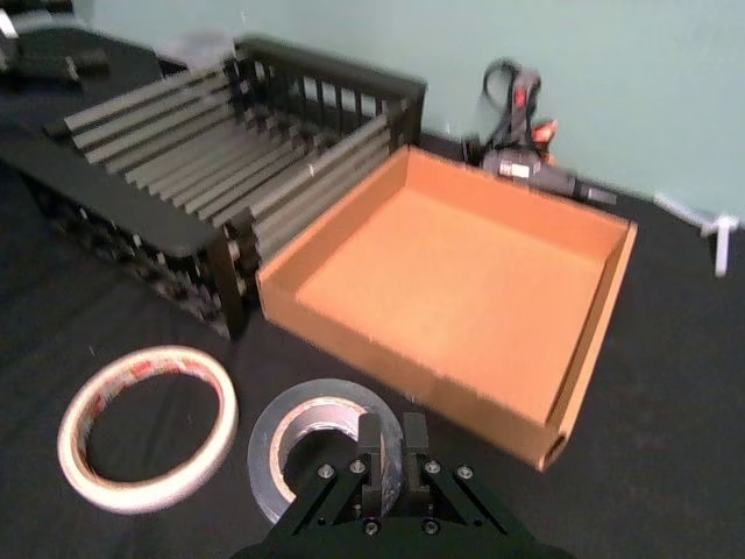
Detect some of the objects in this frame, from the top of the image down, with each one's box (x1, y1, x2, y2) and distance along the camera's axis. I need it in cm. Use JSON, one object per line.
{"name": "black slatted rack", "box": [0, 37, 425, 337], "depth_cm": 41.2}
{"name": "black power tool", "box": [463, 59, 616, 204], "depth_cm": 41.9}
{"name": "brown cardboard box", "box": [258, 148, 636, 469], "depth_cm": 33.4}
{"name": "white plastic part", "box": [653, 193, 739, 277], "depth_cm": 38.2}
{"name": "white tape roll", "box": [57, 346, 237, 514], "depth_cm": 22.4}

